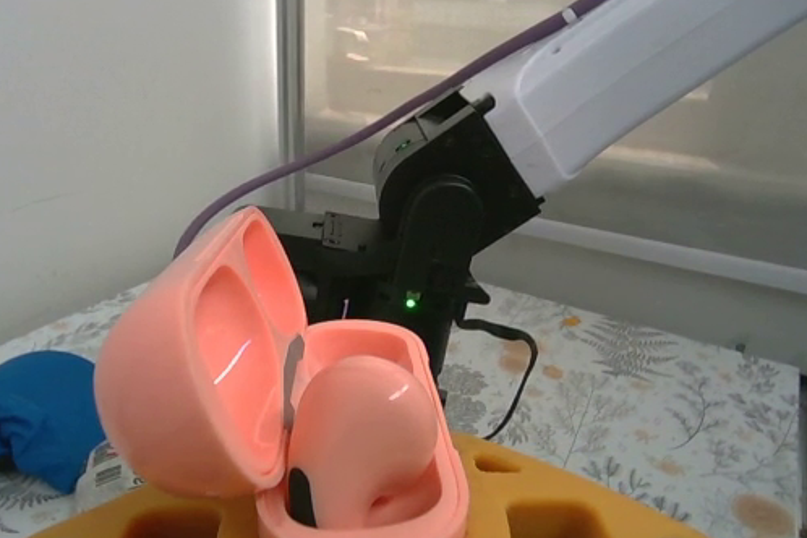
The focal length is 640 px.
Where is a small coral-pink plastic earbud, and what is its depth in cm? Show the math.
Pixel: (363, 438)
Endpoints: (291, 431), (431, 459)
Apparent size = √((431 − 291)² + (459 − 431)²) = 143 px
Actual size ≈ 1.5 cm
Depth = focal length × actual size / apparent size = 640 × 1.5 / 143 = 6.7 cm
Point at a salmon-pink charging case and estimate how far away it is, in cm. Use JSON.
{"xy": [190, 389], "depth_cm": 5.7}
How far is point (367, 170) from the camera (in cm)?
100.4
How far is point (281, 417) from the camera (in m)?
0.071
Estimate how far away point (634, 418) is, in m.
0.567
